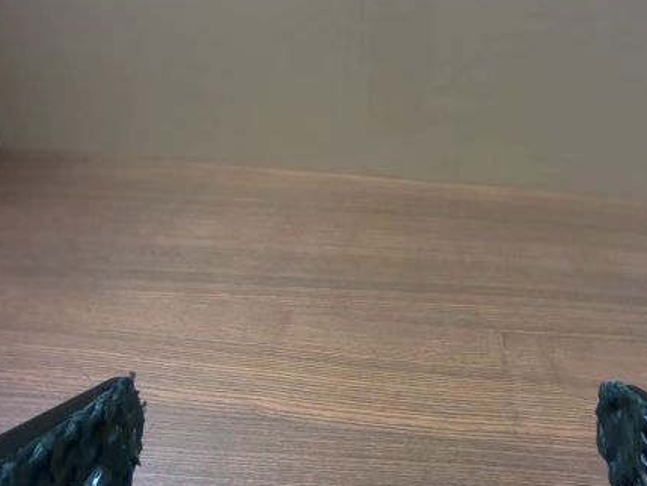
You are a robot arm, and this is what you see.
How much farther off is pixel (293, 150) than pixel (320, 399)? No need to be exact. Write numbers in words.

three hundred eleven millimetres

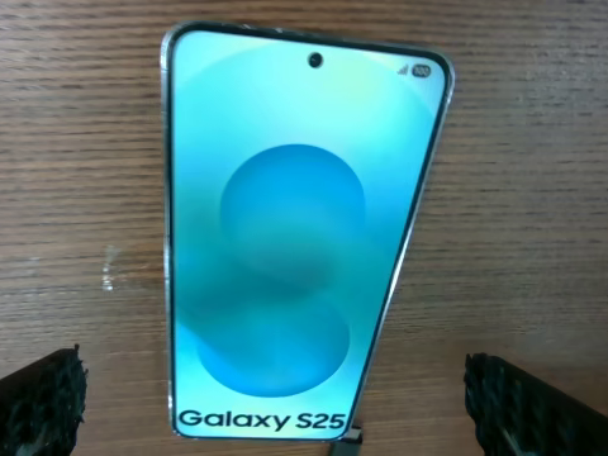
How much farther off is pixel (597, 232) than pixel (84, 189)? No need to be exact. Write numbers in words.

thirty-three millimetres

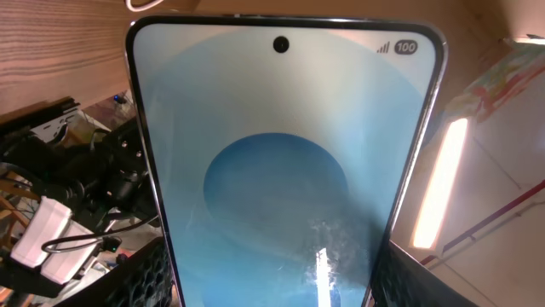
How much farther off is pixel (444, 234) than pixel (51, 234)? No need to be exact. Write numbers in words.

one thousand six hundred millimetres

